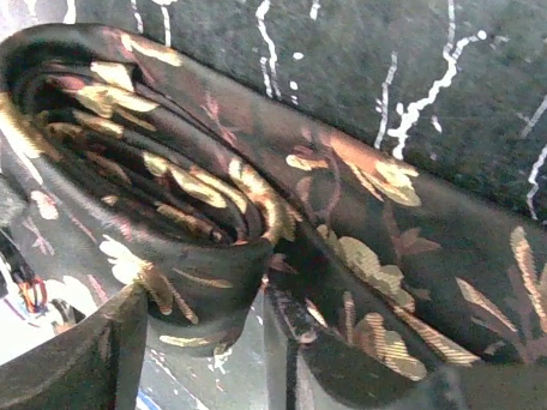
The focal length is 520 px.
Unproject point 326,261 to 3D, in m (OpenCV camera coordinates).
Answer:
(0.014, 0.015, 0.140)

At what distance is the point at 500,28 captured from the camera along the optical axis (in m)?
0.095

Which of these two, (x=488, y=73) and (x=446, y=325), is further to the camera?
(x=446, y=325)

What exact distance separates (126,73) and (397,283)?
0.099 meters

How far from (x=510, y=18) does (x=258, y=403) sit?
0.592 feet

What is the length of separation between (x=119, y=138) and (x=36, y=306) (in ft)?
0.963

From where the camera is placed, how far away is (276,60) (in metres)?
0.131

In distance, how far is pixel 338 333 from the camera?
14.2 cm

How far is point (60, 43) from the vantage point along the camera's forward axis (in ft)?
0.504

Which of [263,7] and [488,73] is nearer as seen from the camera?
[488,73]

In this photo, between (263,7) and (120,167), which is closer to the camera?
(263,7)

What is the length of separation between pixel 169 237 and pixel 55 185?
3.4 cm

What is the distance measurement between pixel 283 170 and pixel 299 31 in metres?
0.037

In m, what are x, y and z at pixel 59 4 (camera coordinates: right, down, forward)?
(-0.077, -0.072, 0.184)

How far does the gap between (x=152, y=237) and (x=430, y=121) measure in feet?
0.216

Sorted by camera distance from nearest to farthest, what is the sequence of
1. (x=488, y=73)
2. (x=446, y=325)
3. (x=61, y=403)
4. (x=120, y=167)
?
1. (x=61, y=403)
2. (x=488, y=73)
3. (x=446, y=325)
4. (x=120, y=167)

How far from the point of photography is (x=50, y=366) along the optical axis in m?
0.081

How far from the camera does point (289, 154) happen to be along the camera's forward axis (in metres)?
0.139

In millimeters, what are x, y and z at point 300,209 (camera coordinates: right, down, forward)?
(7, 1, 146)

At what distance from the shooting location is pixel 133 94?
0.157m

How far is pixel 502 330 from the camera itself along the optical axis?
0.380 ft

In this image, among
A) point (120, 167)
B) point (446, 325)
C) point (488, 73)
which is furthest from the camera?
point (120, 167)

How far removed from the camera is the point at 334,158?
0.421 ft
